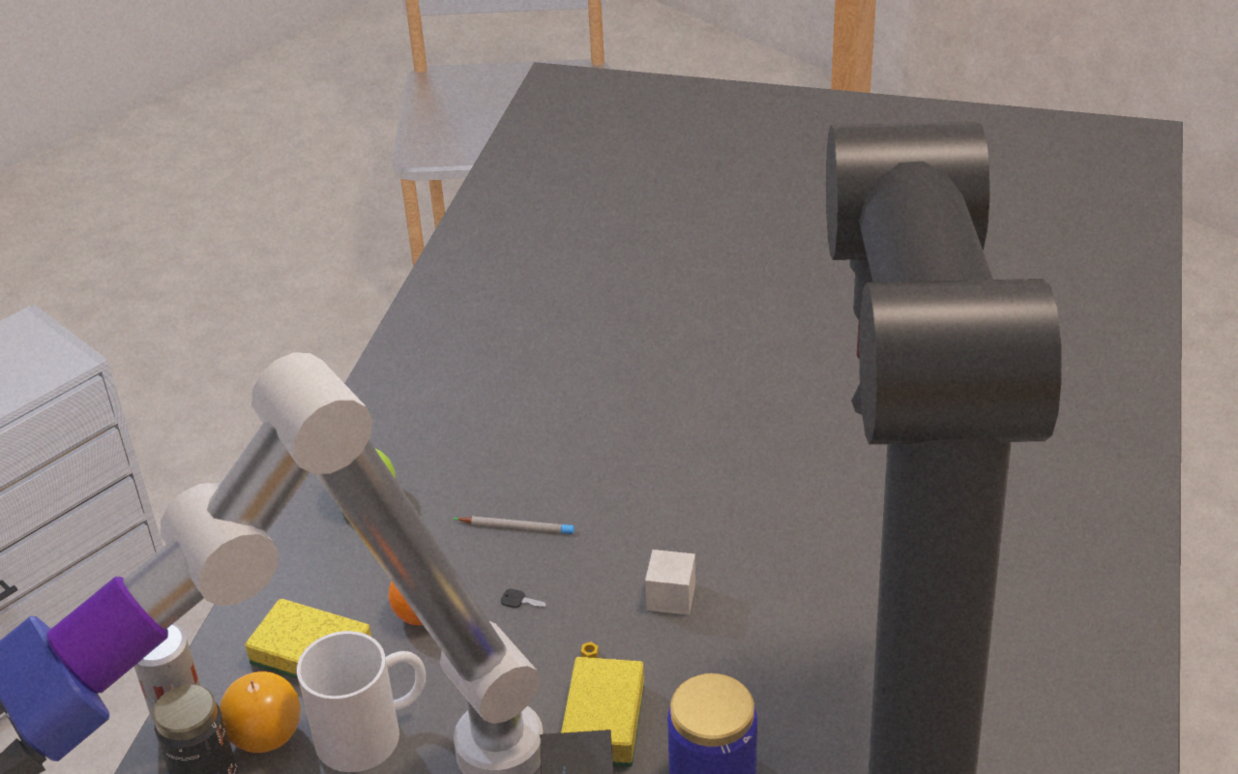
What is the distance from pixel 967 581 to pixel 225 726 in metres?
0.774

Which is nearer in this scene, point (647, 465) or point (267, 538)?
point (267, 538)

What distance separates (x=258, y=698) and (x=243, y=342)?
2.157 m

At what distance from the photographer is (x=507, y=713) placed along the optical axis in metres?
1.543

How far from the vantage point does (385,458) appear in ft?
6.176

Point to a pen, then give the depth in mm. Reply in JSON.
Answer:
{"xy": [518, 524], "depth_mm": 1862}

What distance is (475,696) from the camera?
1.518 metres

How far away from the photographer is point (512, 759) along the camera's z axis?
1.582m

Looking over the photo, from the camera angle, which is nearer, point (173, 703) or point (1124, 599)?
point (173, 703)

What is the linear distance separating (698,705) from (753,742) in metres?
0.062

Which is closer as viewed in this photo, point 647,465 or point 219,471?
point 647,465

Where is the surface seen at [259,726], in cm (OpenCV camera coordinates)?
(-33.9, 32.0, 160.0)

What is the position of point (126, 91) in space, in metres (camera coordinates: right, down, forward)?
(-1.288, -0.772, 4.427)

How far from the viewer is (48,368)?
8.892ft

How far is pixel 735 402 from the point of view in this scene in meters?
2.019

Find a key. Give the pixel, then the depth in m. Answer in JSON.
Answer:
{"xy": [518, 599], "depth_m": 1.783}

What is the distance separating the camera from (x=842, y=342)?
2.101 metres

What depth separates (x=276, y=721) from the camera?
1606 millimetres

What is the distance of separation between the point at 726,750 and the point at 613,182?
108.2cm
